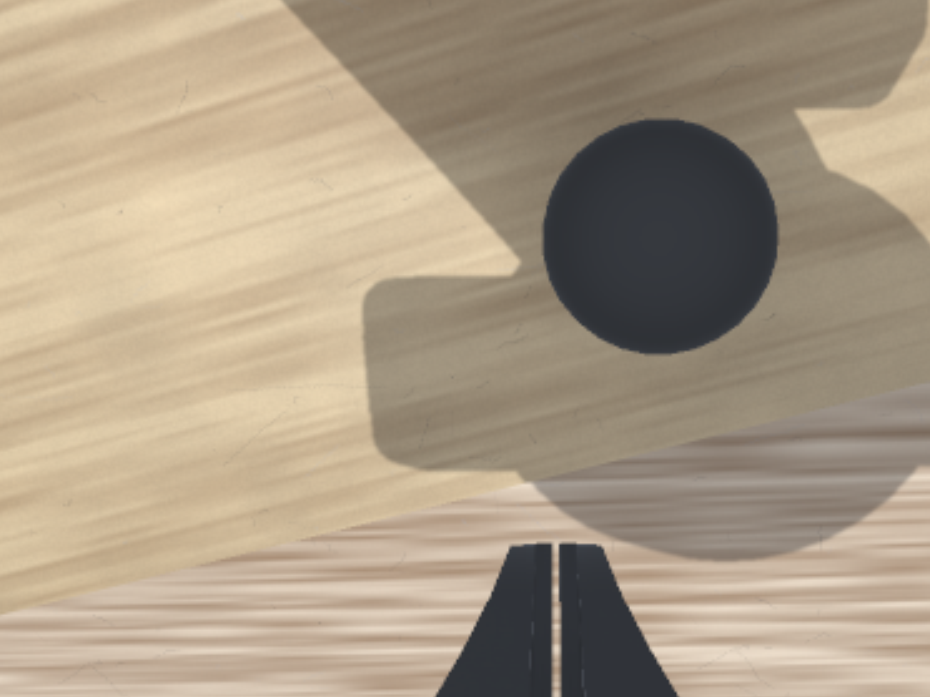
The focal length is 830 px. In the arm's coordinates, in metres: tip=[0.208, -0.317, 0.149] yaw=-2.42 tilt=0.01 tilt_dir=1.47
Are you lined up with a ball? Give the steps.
Ball: at (660, 236)
Spot straight below the gripper: (558, 364)
Offset right in the image ≈ 0.016 m
Offset up in the image ≈ 0.036 m
Image right, in the arm's axes = (cos(yaw), sin(yaw)) = (cos(-2.42), sin(-2.42)) = (-0.751, -0.661)
Image up, in the arm's axes = (-sin(yaw), cos(yaw)) = (0.661, -0.751)
Move = offset right × image right + offset up × image up = 0.016 × (-0.751, -0.661) + 0.036 × (0.661, -0.751) = (0.012, -0.038) m
Target = tip + move = (0.208, -0.317) + (0.012, -0.038) = (0.220, -0.355) m
Distance to move = √(0.012² + (-0.038)²) = 0.040 m
Lined up (within 0.02 m)? 0.040 ≥ 0.02, so no
